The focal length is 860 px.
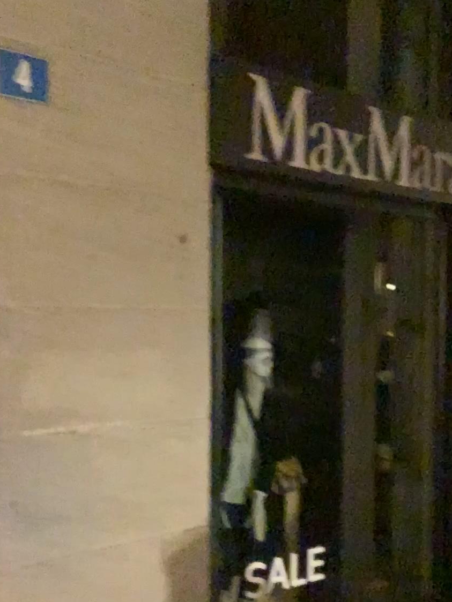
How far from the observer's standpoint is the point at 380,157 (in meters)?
4.42

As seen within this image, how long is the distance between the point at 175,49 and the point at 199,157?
43cm

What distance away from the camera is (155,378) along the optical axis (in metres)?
3.36

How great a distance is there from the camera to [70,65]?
309 cm

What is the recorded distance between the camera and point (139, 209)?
3302mm

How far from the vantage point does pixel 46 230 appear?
302 cm

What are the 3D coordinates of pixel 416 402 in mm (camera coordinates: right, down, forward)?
(1104, 590, 4934)

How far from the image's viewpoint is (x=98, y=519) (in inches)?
124

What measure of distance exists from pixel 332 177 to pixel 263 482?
1.80 m

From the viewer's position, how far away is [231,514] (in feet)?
14.8

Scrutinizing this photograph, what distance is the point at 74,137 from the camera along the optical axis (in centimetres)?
310

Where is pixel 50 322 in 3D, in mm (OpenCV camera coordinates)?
(-611, 76, 3023)

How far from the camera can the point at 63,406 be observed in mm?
3051

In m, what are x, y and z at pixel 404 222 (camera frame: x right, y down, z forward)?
(1.02, -0.45, 4.91)
